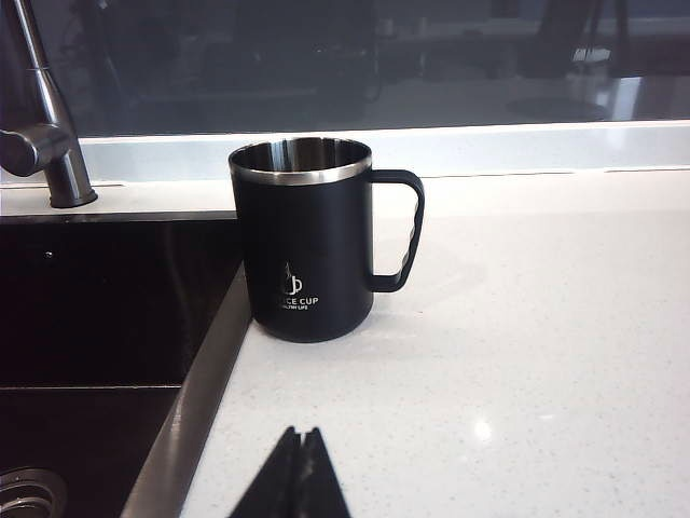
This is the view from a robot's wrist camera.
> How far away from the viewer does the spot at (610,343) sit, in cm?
28.8
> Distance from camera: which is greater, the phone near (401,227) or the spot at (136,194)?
no phone in this image
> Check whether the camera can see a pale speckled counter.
yes
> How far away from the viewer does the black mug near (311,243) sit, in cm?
25.3
